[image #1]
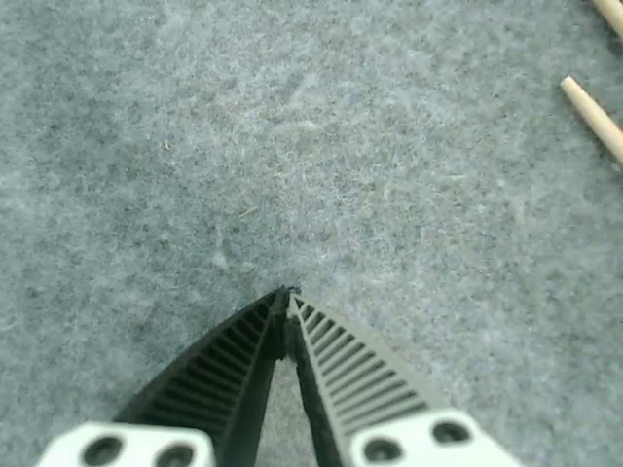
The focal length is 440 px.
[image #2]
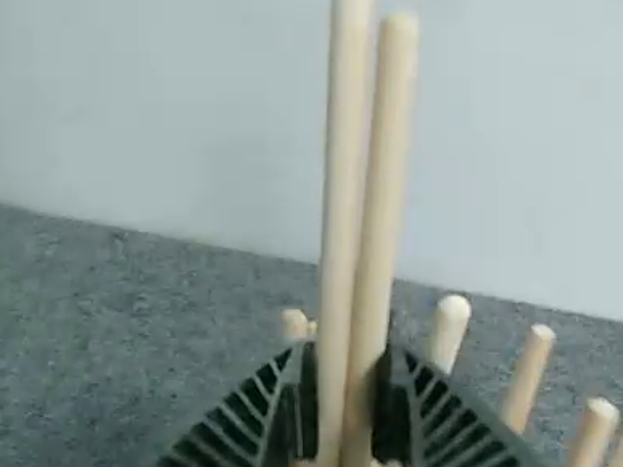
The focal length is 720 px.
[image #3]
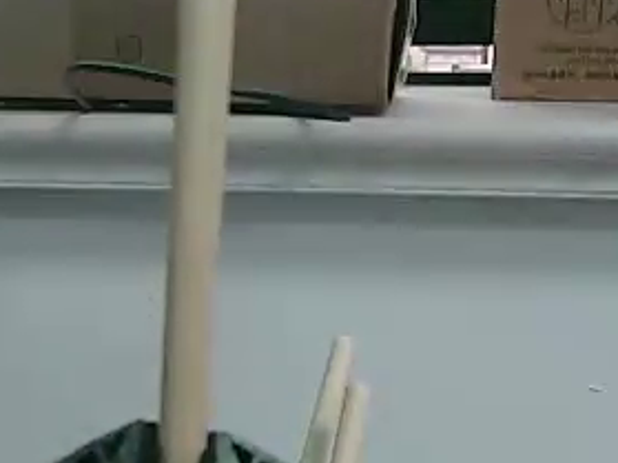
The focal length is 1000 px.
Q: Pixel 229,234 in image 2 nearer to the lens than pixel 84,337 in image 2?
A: no
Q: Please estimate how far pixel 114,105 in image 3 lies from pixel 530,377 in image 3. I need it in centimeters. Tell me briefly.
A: Estimated: 20.4 centimeters.
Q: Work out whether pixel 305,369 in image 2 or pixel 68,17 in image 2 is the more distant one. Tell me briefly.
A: Pixel 68,17 in image 2, it's more distant.
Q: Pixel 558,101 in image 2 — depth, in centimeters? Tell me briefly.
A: I'd say 37.1 centimeters.
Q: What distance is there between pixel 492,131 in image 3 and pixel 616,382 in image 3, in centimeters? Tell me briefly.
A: About 12.5 centimeters, straight-line.
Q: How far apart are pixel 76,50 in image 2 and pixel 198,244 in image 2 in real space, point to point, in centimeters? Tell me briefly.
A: ~13.3 centimeters
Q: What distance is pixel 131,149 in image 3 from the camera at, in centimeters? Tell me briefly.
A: Around 37.7 centimeters.
